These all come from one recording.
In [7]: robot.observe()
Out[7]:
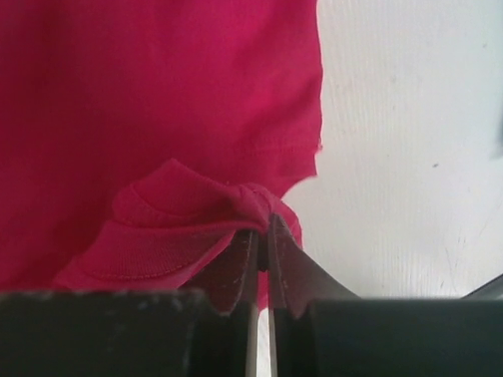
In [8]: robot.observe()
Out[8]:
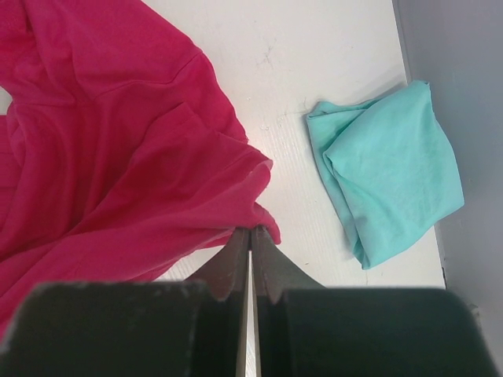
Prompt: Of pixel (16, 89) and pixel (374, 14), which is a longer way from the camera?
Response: pixel (374, 14)

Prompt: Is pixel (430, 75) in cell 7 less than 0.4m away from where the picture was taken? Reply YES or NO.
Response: YES

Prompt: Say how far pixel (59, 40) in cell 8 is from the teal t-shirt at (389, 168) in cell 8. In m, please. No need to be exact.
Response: about 0.38m

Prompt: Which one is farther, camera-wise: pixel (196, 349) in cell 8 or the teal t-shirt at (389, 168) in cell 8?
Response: the teal t-shirt at (389, 168) in cell 8

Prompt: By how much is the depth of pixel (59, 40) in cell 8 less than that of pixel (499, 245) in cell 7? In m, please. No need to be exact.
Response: 0.09m

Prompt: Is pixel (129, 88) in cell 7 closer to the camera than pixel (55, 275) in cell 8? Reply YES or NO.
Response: YES

